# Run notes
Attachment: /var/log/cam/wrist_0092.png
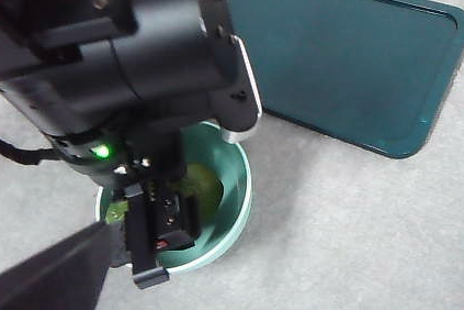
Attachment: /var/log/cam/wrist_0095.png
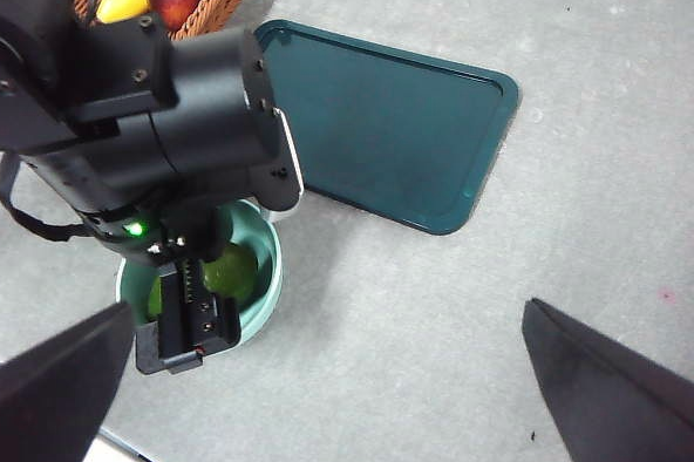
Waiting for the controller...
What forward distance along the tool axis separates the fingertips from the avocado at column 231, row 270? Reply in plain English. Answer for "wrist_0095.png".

I'd say 221 mm.

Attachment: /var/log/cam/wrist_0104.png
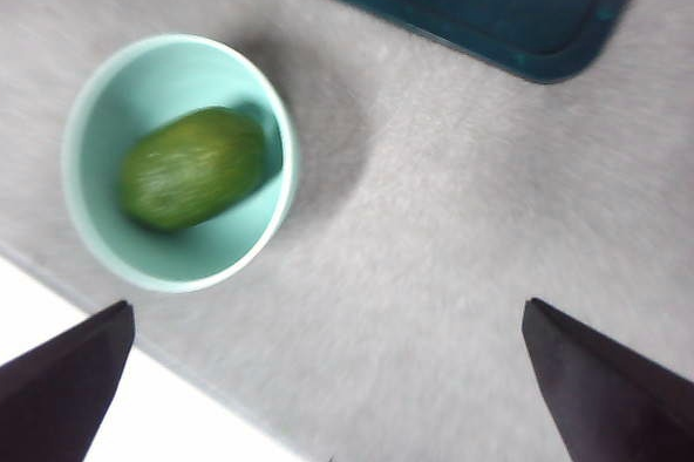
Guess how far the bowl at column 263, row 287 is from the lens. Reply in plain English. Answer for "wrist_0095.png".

About 393 mm from the camera.

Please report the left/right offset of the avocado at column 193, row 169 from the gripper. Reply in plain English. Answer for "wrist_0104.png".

I'd say 66 mm to the left.

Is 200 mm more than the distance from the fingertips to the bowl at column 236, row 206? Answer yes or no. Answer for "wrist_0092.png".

no

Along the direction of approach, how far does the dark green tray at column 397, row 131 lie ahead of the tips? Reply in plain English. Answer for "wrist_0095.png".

343 mm in the pointing direction.

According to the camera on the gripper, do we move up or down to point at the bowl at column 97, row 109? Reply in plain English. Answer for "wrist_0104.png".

Needs to go up.

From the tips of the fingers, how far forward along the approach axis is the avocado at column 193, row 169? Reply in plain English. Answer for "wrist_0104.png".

138 mm.

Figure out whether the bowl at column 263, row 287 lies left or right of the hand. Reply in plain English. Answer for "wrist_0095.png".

Left, judging by the image.

